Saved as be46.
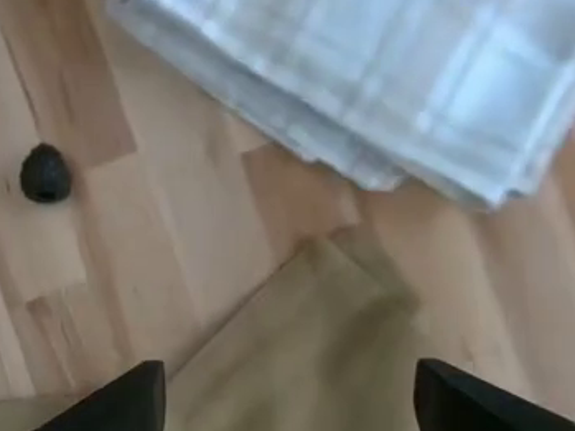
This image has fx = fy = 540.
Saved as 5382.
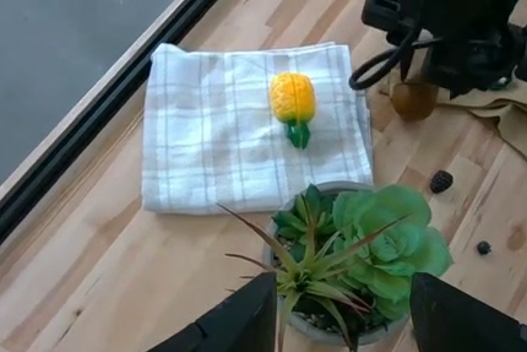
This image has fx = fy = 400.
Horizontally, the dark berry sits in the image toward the right.
